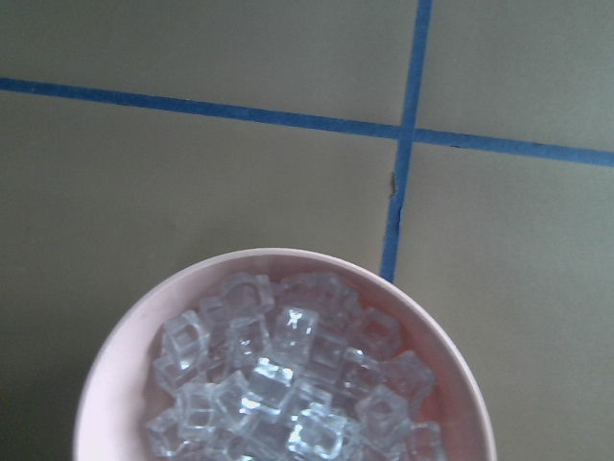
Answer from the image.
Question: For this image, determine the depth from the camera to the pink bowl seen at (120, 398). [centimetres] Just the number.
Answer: 25

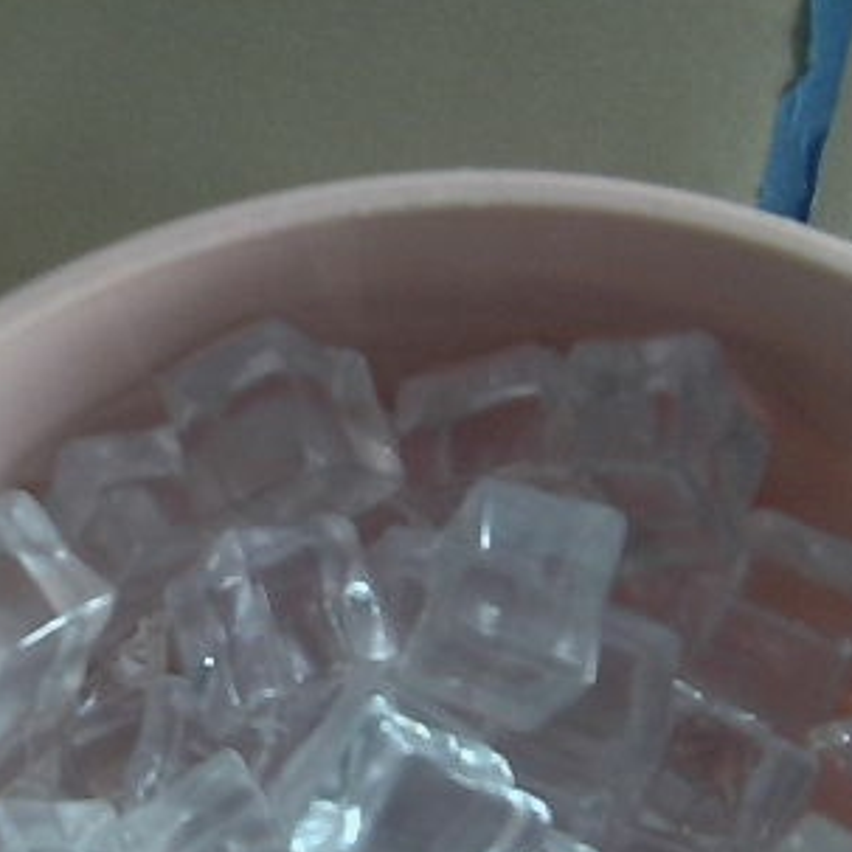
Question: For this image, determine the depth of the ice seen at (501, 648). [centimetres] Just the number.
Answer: 16

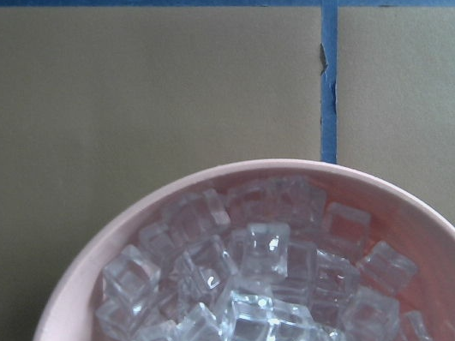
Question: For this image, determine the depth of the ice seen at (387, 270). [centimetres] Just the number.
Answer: 20

